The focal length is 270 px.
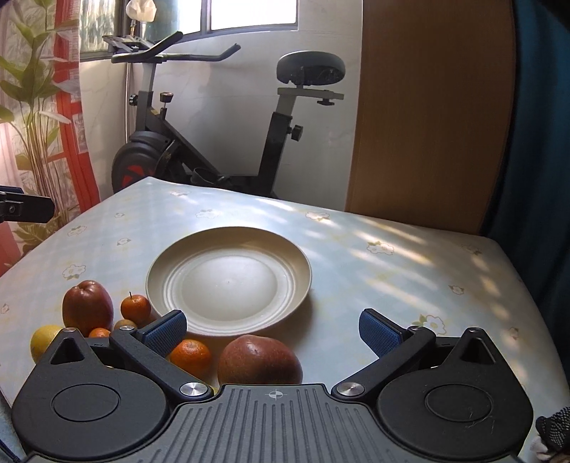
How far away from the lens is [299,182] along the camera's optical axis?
1153mm

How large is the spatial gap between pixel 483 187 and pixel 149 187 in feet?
2.495

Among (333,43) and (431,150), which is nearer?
(431,150)

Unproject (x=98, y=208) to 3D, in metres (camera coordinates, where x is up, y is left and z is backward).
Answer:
(0.088, 0.409, -0.487)

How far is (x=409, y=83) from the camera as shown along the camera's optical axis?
362mm

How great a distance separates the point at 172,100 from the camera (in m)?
1.094

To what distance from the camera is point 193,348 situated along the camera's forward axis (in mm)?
211

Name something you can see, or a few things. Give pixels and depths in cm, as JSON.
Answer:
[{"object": "table", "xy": [374, 256], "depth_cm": 38.3}]

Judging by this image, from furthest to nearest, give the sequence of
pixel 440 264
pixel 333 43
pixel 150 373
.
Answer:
pixel 333 43
pixel 440 264
pixel 150 373

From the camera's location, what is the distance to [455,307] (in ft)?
0.972

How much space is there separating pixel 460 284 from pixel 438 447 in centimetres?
38.9

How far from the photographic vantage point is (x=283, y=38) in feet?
2.686

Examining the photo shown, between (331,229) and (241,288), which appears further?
(331,229)

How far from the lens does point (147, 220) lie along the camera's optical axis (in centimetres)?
44.1

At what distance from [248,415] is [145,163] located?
44.82 inches

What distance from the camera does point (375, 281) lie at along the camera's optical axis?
33.8cm

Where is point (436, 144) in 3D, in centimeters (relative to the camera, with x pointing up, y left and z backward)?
(19.5, -29.2, -40.9)

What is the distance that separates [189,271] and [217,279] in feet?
0.133
